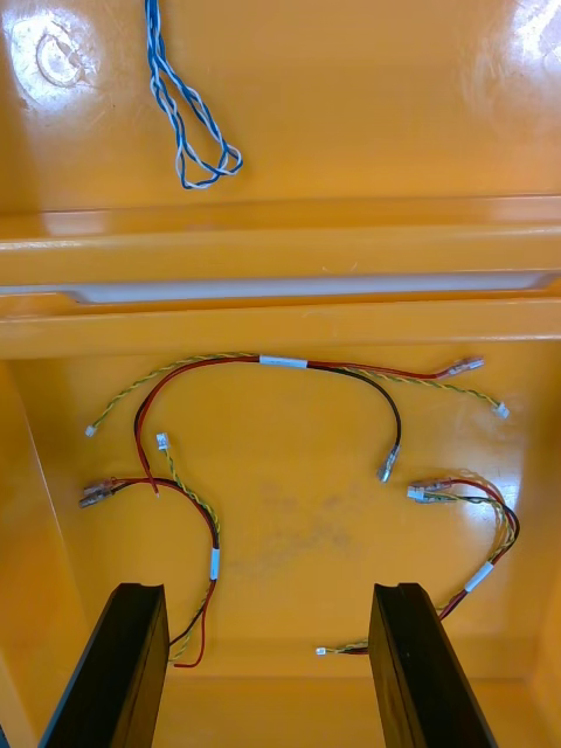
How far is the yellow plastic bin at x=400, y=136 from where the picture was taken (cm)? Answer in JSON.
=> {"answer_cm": 19}
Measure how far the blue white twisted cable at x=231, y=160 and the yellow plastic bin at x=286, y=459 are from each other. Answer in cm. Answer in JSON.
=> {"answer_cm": 15}
